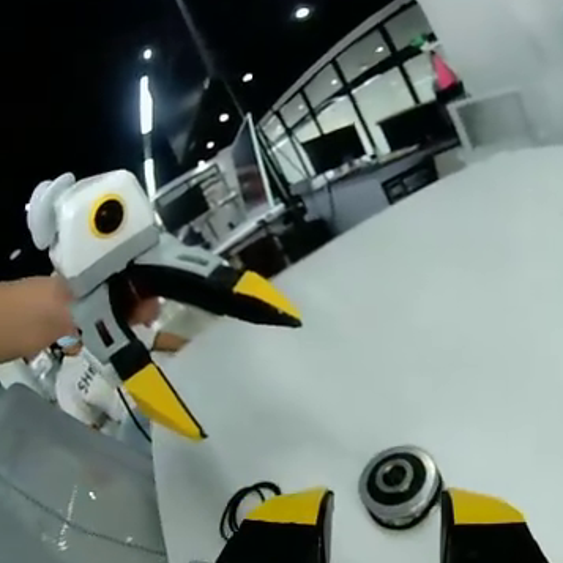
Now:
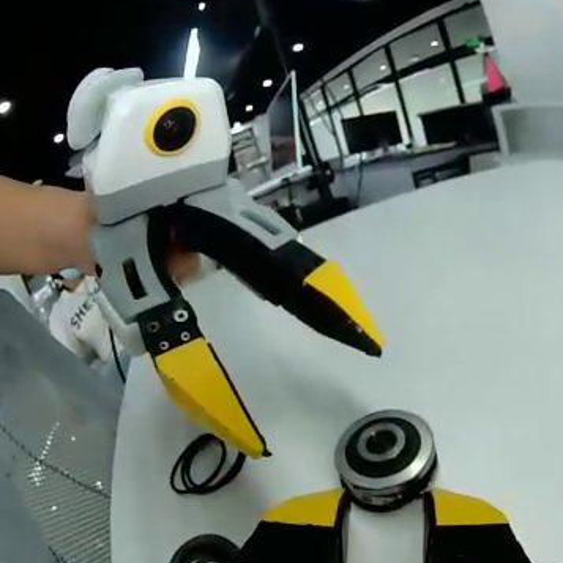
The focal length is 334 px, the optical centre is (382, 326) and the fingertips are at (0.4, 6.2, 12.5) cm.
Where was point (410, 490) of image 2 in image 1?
[424, 510]
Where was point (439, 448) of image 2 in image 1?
[442, 470]
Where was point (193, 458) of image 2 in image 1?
[238, 505]
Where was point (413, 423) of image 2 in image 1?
[418, 455]
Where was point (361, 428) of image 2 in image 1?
[377, 465]
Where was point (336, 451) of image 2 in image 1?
[359, 486]
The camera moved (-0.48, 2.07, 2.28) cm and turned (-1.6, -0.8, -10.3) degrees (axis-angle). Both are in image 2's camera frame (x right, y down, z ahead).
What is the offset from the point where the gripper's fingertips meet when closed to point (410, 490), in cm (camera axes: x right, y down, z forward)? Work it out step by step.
Match in image 1: (424, 510)
Lens distortion: too large to triangulate
Depth ≈ 11.9 cm
Right of the camera ≈ 1.1 cm
Down from the camera ≈ 6.4 cm
From the fingertips = (right, down, depth) − fingertips = (1.1, 6.4, 11.9) − (0.4, 6.2, 12.5) = (0.7, 0.2, -0.6) cm
If I closed now, would that point be between the fingertips? yes
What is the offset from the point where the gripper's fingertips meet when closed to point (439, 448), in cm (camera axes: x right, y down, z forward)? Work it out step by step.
Match in image 1: (442, 470)
Lens distortion: too large to triangulate
Depth ≈ 14.5 cm
Right of the camera ≈ 2.6 cm
Down from the camera ≈ 5.6 cm
From the fingertips = (right, down, depth) − fingertips = (2.6, 5.6, 14.5) − (0.4, 6.2, 12.5) = (2.2, -0.6, 2.0) cm
If I closed now, would that point be between the fingertips? no
